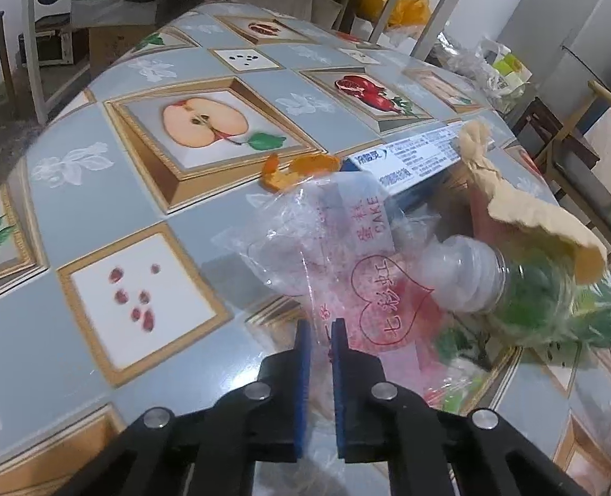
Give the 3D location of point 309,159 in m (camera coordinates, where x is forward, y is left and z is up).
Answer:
(0.208, -0.002, 0.058)

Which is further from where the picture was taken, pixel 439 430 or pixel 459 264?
pixel 459 264

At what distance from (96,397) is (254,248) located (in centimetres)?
10.1

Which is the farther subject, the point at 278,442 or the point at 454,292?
the point at 454,292

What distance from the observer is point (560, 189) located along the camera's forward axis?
4.096 ft

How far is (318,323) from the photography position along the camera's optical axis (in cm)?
14.8

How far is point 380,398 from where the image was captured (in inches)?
2.95

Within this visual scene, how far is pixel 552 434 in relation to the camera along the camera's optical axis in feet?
0.497

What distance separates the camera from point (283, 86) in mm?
300

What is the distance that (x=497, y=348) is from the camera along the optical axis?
0.184 meters

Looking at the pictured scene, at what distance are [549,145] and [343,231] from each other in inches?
44.57

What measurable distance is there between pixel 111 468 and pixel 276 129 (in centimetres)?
24.6

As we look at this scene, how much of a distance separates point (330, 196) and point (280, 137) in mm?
114

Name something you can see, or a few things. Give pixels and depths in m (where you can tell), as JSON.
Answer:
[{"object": "crumpled brown paper", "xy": [527, 199], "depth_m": 0.171}, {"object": "green plastic bottle", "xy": [548, 299], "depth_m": 0.139}, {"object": "round table", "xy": [55, 209], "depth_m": 0.148}, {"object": "grey fridge", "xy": [601, 14]}]

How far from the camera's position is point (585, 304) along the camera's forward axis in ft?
0.465

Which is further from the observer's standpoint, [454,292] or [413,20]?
[413,20]

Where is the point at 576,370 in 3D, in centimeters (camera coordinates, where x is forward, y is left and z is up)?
(19.1, -23.1, -10.6)

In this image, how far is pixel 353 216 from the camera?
15.5cm
